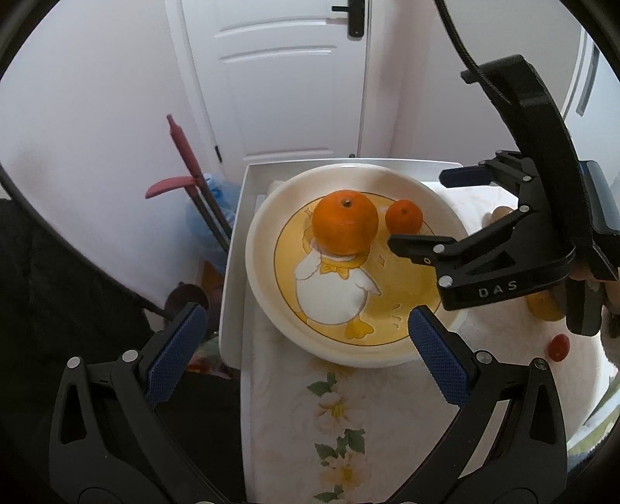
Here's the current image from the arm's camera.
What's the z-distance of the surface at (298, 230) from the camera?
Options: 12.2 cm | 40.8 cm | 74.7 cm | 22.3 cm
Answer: 22.3 cm
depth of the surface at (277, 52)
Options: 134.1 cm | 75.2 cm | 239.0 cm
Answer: 75.2 cm
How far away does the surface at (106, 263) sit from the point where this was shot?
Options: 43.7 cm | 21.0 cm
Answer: 43.7 cm
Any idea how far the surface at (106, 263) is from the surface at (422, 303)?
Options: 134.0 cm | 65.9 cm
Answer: 65.9 cm
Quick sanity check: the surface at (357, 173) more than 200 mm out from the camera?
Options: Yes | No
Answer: Yes
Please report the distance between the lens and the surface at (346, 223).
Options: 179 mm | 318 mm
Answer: 179 mm
